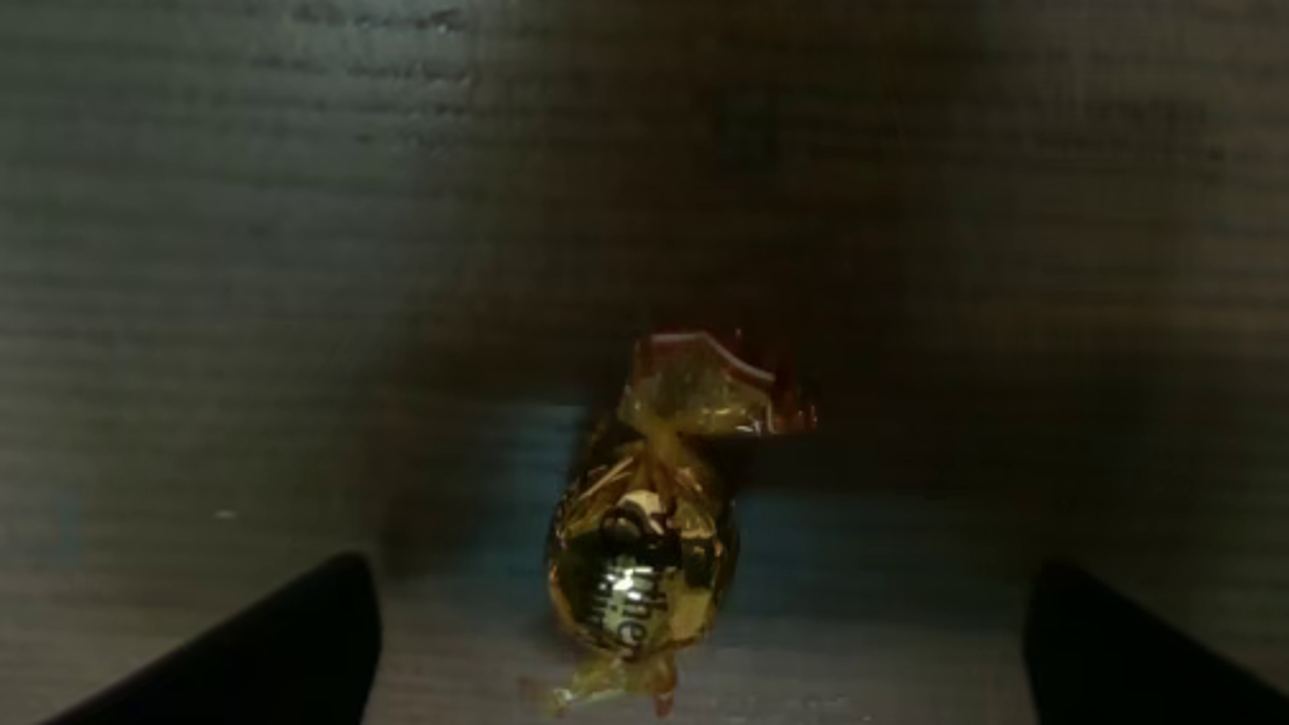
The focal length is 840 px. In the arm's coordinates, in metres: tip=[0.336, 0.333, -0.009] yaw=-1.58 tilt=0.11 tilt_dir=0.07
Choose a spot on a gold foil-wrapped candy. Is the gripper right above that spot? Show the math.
Gold foil-wrapped candy: at (641, 529)
Going straight down, the gripper lands at: (712, 558)
Offset right in the image ≈ -0.007 m
Offset up in the image ≈ 0.012 m
Image right, in the arm's axes = (cos(yaw), sin(yaw)) = (cos(-1.58), sin(-1.58)) = (-0.009, -1.000)
Image up, in the arm's axes = (-sin(yaw), cos(yaw)) = (1.000, -0.009)
Move = offset right × image right + offset up × image up = -0.007 × (-0.009, -1.000) + 0.012 × (1.000, -0.009) = (0.012, 0.007) m
Goal = tip + move = (0.336, 0.333) + (0.012, 0.007) = (0.348, 0.340) m
Length of the move = √(0.012² + 0.007²) = 0.014 m
Lined up (within 0.02 m)? 0.014 < 0.02, so yes
